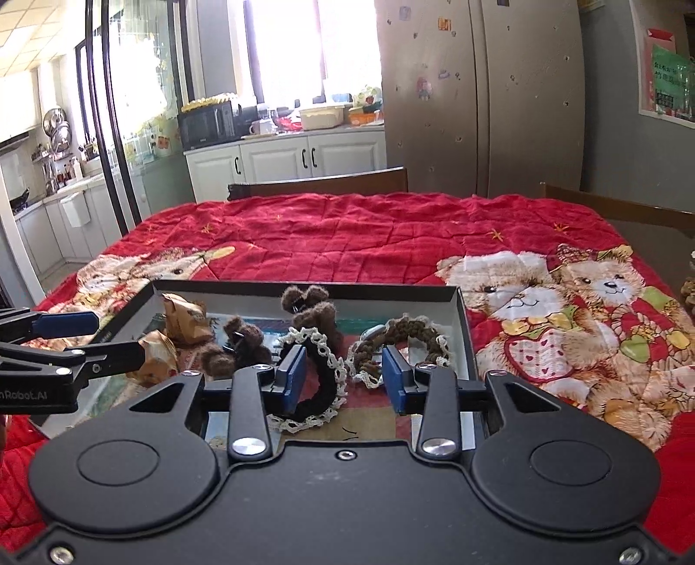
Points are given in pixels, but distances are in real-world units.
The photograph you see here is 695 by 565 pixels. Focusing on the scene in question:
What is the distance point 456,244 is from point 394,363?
1.073ft

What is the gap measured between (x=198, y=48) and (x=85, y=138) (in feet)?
6.393

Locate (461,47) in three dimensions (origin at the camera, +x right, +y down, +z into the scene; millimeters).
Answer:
(464, -902, 1003)

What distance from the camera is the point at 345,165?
172.8 centimetres

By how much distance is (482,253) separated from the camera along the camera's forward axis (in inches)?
14.69

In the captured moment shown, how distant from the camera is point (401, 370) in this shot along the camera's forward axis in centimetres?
9.9

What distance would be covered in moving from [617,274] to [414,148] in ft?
3.646

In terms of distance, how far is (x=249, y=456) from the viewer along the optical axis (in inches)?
2.05

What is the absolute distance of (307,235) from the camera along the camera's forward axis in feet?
1.525

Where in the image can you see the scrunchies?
[313,383]

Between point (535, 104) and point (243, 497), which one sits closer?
point (243, 497)

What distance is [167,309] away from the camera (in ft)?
0.823

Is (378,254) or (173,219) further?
(173,219)

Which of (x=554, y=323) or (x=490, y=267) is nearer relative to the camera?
(x=554, y=323)

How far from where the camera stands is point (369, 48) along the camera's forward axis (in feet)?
5.666

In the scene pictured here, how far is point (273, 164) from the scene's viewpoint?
181.2 cm

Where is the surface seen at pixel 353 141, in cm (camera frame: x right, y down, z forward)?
(4.3, -71.3, 165.6)

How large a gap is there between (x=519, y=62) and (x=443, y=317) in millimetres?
1303
